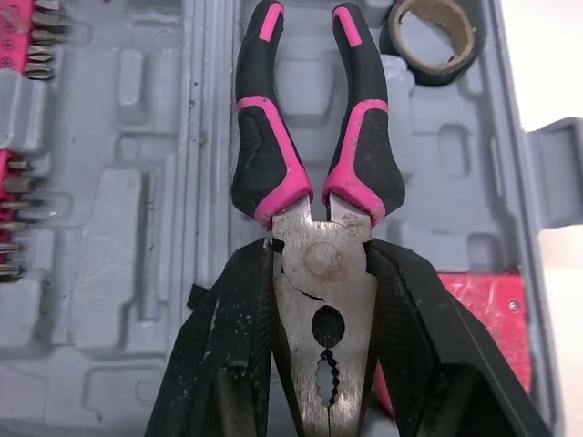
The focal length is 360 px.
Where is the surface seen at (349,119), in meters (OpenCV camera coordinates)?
(0.017, -0.029, 0.105)

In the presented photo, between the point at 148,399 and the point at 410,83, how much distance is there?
0.515ft

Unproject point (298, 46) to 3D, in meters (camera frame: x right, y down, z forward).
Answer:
(0.003, -0.075, 0.154)

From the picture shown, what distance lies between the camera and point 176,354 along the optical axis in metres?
0.061

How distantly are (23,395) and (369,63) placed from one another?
6.27 inches

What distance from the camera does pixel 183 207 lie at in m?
0.122

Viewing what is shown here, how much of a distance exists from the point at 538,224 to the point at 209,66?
0.459ft

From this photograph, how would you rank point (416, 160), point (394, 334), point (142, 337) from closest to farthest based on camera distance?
point (394, 334), point (142, 337), point (416, 160)

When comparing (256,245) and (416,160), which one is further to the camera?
(416,160)

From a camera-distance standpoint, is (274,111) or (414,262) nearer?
(414,262)

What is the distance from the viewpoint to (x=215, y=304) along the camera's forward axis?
0.069 m

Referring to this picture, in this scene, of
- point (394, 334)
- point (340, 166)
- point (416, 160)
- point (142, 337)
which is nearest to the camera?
point (394, 334)

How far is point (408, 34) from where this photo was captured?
0.157 m

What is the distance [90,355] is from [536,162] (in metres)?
0.179

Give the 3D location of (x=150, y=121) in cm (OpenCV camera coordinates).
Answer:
(-5.5, -3.8, 13.9)

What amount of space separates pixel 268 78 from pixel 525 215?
0.353 ft

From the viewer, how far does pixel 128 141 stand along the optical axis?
13.8 centimetres

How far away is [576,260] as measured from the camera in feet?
0.500

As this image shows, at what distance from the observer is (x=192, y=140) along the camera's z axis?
0.128 m

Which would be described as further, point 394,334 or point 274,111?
point 274,111

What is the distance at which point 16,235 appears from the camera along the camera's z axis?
12.6cm

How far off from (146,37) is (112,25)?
0.017 m

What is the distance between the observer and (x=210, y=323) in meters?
0.065
